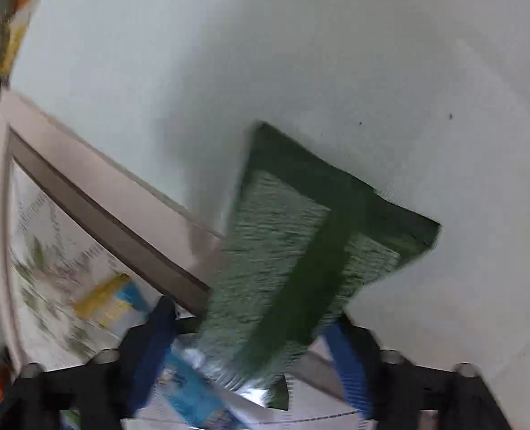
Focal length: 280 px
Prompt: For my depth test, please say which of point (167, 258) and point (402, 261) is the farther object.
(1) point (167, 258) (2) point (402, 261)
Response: (1)

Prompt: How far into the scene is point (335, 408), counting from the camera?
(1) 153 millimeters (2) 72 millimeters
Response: (1)

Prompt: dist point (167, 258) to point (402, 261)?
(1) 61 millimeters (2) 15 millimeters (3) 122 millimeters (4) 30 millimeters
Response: (3)

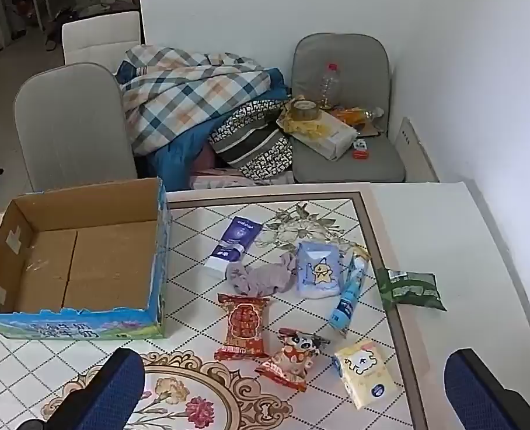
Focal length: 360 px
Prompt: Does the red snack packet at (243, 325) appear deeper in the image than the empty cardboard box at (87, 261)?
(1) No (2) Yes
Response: (1)

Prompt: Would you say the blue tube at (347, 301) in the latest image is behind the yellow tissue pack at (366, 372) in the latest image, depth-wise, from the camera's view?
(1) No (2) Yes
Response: (2)

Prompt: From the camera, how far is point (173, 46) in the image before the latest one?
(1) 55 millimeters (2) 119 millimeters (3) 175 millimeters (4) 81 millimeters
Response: (2)

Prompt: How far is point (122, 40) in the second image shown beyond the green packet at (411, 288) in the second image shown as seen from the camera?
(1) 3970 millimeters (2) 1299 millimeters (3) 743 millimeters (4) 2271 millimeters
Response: (3)

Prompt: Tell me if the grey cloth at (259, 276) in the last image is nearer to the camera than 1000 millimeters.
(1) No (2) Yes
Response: (2)

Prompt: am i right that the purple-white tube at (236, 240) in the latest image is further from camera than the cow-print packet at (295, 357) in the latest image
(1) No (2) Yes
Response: (2)

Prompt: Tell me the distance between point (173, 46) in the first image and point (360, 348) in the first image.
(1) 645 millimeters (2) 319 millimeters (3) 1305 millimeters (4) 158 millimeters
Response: (4)

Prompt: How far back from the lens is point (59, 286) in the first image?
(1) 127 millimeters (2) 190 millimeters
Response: (2)

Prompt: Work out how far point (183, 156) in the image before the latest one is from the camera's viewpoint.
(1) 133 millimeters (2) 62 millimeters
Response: (1)

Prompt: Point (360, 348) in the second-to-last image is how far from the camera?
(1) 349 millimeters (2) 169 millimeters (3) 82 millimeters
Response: (3)

